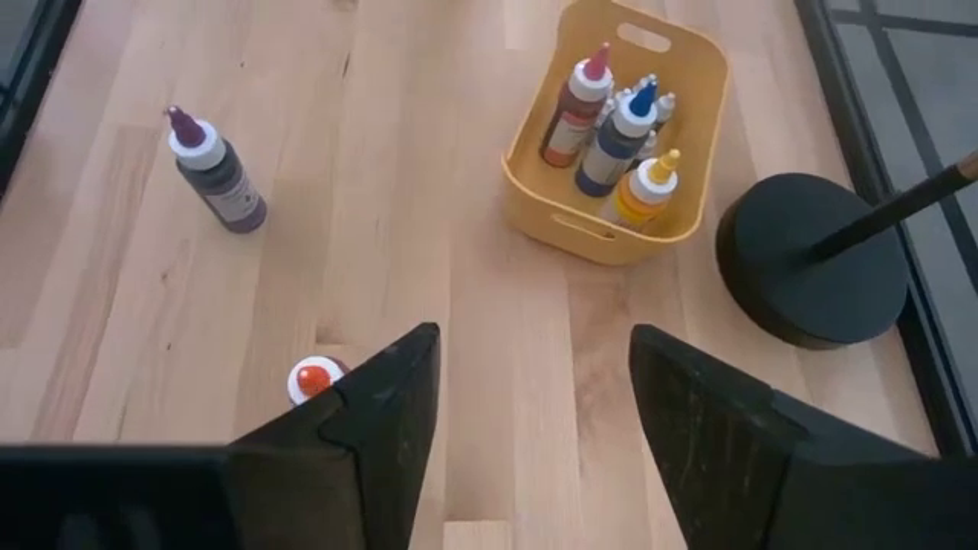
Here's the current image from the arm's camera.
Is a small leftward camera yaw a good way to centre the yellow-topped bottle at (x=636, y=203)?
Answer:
no
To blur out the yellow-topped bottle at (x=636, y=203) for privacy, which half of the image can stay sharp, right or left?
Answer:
left
